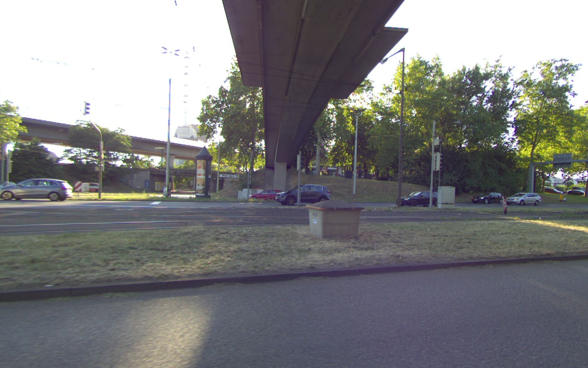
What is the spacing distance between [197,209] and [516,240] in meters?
11.1

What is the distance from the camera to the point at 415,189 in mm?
47106

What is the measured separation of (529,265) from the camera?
6353 mm

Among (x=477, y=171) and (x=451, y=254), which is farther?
(x=477, y=171)

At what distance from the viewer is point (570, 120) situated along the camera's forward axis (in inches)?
2019

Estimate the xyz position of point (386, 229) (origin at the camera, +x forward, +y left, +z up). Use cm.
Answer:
(958, -264, -124)

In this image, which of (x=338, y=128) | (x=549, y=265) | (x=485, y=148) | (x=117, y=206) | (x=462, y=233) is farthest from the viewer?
(x=485, y=148)

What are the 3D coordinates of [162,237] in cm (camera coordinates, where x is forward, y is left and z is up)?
(717, 283, -111)

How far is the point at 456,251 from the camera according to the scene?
659 centimetres

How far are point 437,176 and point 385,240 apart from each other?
42185 millimetres

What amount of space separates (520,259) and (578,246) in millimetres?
2257

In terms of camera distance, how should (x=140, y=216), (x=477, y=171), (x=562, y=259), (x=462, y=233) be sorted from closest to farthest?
(x=562, y=259), (x=462, y=233), (x=140, y=216), (x=477, y=171)

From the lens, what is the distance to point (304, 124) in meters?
28.8

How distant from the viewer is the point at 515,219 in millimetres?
13716

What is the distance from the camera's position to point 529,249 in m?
7.18

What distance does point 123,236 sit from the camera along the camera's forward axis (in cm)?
702

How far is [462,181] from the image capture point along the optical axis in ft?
168

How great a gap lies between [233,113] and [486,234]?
134ft

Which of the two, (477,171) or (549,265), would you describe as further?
(477,171)

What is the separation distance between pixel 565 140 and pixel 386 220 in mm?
63150

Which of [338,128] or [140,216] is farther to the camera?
[338,128]

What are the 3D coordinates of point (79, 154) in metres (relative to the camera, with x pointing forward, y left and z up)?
(78.85, 50.54, 6.75)

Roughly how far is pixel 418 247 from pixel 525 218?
10074 millimetres
